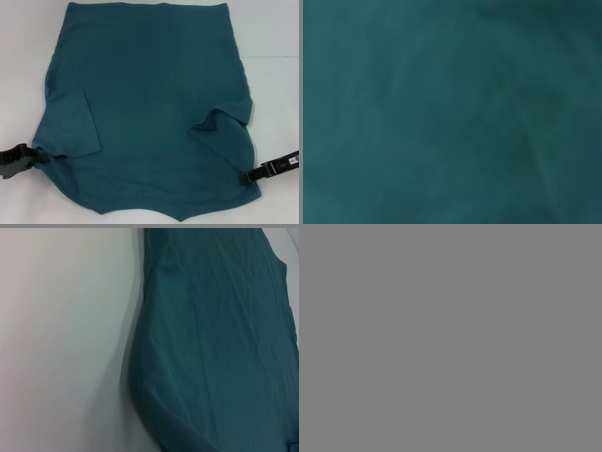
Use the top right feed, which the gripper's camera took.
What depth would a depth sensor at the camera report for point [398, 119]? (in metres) 0.253 metres
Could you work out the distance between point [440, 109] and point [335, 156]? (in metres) 0.047 metres
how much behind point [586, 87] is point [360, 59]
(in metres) 0.048 metres
